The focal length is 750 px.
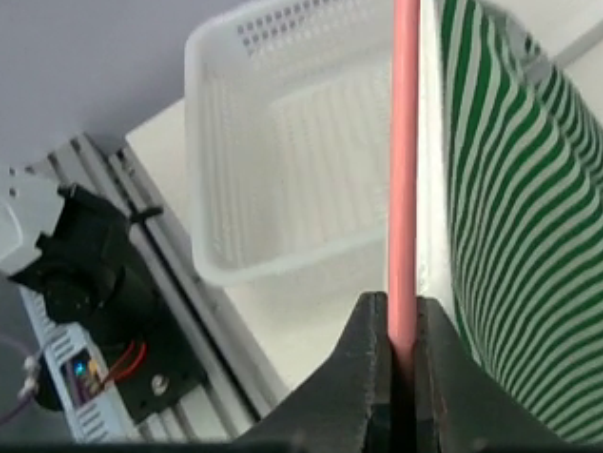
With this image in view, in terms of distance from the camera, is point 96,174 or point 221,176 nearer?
point 221,176

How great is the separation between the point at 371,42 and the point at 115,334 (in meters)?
0.390

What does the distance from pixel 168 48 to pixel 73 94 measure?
0.391ft

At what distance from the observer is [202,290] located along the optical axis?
0.703 metres

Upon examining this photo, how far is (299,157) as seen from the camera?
29.93 inches

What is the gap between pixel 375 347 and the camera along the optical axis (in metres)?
0.111

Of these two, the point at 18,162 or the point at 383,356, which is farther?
the point at 18,162

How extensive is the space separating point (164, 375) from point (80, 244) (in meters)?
0.135

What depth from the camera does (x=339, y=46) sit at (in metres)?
0.792

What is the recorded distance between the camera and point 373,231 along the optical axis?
53.5cm

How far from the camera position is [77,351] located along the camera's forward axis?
71.1 cm

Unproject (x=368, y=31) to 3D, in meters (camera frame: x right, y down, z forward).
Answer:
(0.071, -0.206, 0.782)

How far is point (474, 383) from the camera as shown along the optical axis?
9.5cm

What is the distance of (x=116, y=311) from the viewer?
0.644m

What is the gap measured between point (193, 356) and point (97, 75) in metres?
0.396

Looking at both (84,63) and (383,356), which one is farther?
(84,63)

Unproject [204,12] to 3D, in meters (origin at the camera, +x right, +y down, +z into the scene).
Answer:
(-0.112, -0.253, 0.901)
